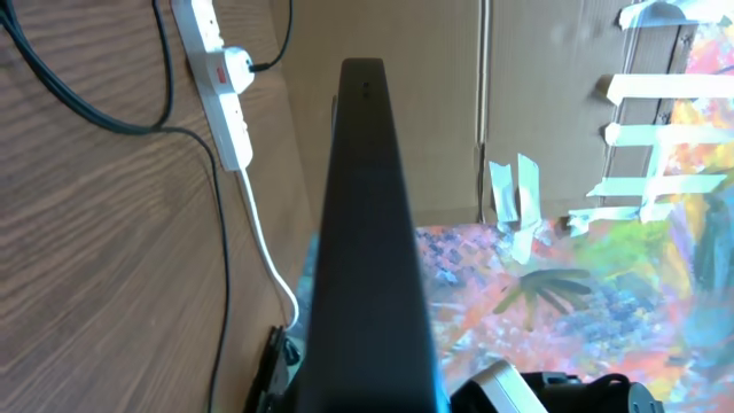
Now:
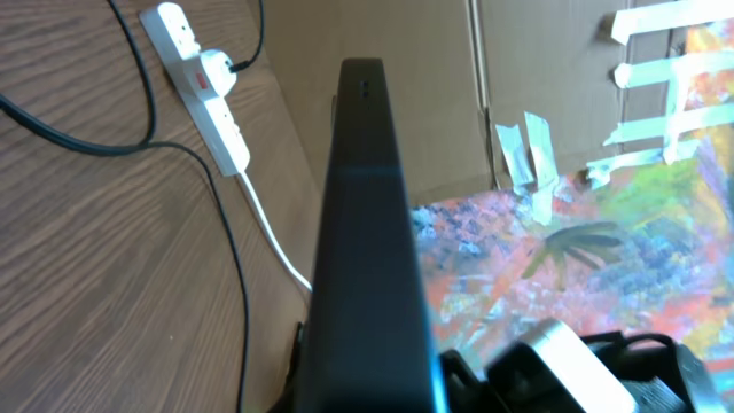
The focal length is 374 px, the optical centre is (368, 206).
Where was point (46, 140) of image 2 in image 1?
[69, 109]
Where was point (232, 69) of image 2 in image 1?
[251, 69]
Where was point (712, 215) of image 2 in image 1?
[677, 277]
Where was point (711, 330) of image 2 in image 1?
[664, 388]
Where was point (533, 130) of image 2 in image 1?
[524, 171]
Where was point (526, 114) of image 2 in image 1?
[520, 155]
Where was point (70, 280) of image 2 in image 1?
[69, 249]
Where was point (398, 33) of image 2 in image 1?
[410, 60]
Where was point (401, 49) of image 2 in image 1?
[411, 76]
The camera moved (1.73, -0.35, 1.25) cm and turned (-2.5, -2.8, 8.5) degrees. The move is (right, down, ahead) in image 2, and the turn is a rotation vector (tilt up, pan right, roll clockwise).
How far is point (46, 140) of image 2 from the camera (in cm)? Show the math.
In image 1: (69, 109)
Lens distortion: small
With the camera's turn undone = (69, 109) rotated by (2.5, 2.8, -8.5) degrees = (83, 138)
Parallax in x = 83 - 46 = 37 px
Pixels from centre = 83 - 368 = -285 px
Depth = (focal length * move right - pixels from centre * move ahead) / parallax = (374 * 1.73 - (-285) * 1.25) / 37 = (647.02 - (-356.25)) / 37 = 1003.27 / 37 = 27.1 cm
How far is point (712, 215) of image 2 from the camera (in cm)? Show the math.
In image 1: (677, 277)
Lens distortion: small
With the camera's turn undone = (677, 277) rotated by (2.5, 2.8, -8.5) degrees = (714, 214)
Parallax in x = 714 - 712 = 2 px, too small to triangulate
Depth by eye ≈ 102.9 cm
